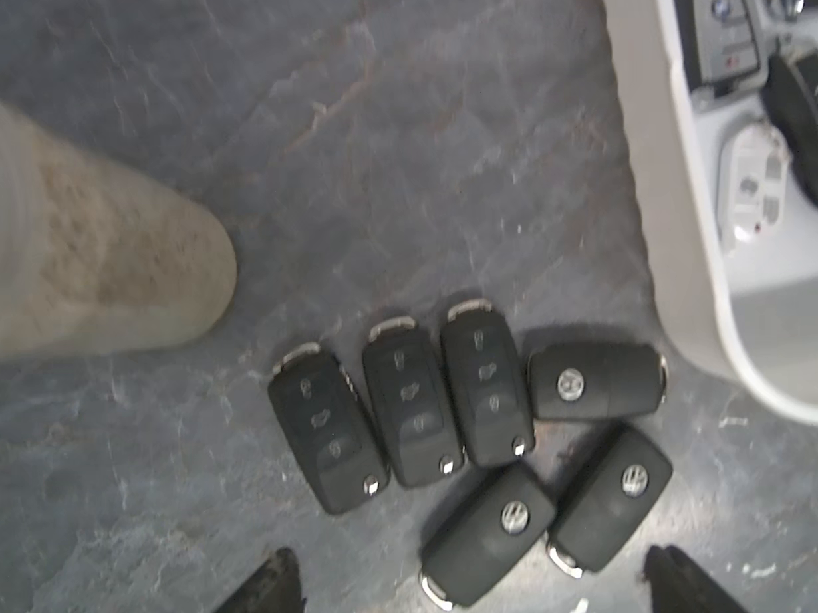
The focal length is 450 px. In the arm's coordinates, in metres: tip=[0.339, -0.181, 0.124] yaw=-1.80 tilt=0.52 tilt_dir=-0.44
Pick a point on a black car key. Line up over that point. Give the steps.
Black car key: pixel (330, 436)
Spot straight below the gripper: (447, 447)
Offset right in the image ≈ -0.050 m
Offset up in the image ≈ 0.006 m
Image right, in the arm's axes = (cos(yaw), sin(yaw)) = (cos(-1.80), sin(-1.80)) = (-0.227, -0.974)
Image up, in the arm's axes = (-sin(yaw), cos(yaw)) = (0.974, -0.227)
Move = offset right · image right + offset up · image up = -0.050 · (-0.227, -0.974) + 0.006 · (0.974, -0.227) = (0.017, 0.047) m
New position = tip + move = (0.339, -0.181) + (0.017, 0.047) = (0.356, -0.134) m
Distance to move = √(0.017² + 0.047²) = 0.050 m
Already lined up (within 0.02 m)? 0.050 ≥ 0.02, so no
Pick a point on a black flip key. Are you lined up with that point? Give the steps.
Black flip key: pixel (592, 378)
Spot straight below the gripper: (447, 447)
Offset right in the image ≈ 0.065 m
Offset up in the image ≈ 0.028 m
Image right, in the arm's axes = (cos(yaw), sin(yaw)) = (cos(-1.80), sin(-1.80)) = (-0.227, -0.974)
Image up, in the arm's axes = (-sin(yaw), cos(yaw)) = (0.974, -0.227)
Move = offset right · image right + offset up · image up = 0.065 · (-0.227, -0.974) + 0.028 · (0.974, -0.227) = (0.013, -0.070) m
New position = tip + move = (0.339, -0.181) + (0.013, -0.070) = (0.352, -0.251) m
Distance to move = √(0.013² + (-0.070)²) = 0.071 m
Lined up (within 0.02 m)? 0.071 ≥ 0.02, so no
